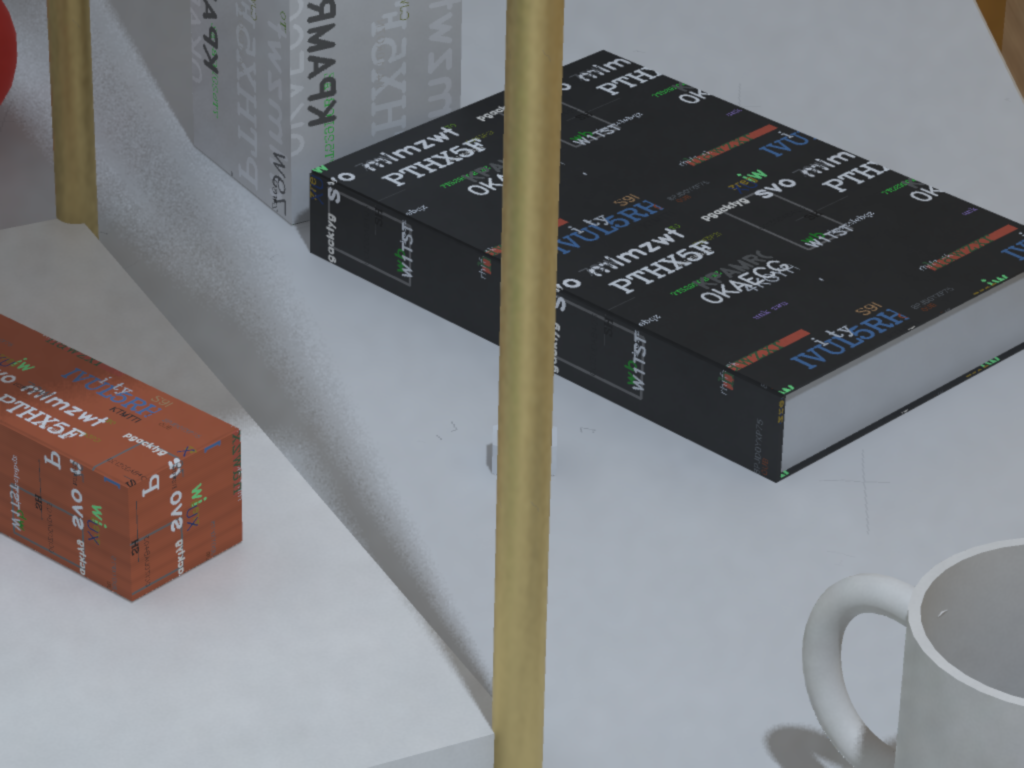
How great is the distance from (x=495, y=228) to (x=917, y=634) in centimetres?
33.6

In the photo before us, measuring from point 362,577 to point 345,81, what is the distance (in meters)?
0.256

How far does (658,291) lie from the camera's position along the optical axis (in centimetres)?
116.1

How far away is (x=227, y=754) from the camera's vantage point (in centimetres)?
96.9

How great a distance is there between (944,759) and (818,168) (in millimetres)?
382

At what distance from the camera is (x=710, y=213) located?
120.9cm

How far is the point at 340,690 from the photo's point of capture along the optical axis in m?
0.995

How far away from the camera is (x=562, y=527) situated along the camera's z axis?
109.7cm

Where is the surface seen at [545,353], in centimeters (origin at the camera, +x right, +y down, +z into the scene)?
(0.8, -0.7, 92.1)

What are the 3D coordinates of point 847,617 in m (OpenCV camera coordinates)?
(0.085, 0.059, 0.945)

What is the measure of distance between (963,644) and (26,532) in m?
0.274

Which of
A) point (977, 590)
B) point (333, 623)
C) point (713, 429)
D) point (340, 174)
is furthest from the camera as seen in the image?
point (340, 174)

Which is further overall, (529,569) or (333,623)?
(333,623)

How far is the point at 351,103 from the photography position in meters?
1.252

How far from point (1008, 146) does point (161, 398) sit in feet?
1.303

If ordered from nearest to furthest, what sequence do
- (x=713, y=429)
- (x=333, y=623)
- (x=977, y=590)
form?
(x=977, y=590)
(x=333, y=623)
(x=713, y=429)

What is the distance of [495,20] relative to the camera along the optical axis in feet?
4.635

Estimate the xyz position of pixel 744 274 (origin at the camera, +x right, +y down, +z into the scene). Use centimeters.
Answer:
(7.3, -3.4, 117.2)

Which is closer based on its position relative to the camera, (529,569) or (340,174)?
(529,569)

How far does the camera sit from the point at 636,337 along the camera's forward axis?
3.751 ft

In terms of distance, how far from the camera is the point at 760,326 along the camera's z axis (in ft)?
3.749

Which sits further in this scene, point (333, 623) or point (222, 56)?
point (222, 56)

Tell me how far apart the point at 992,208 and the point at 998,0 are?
1793 millimetres
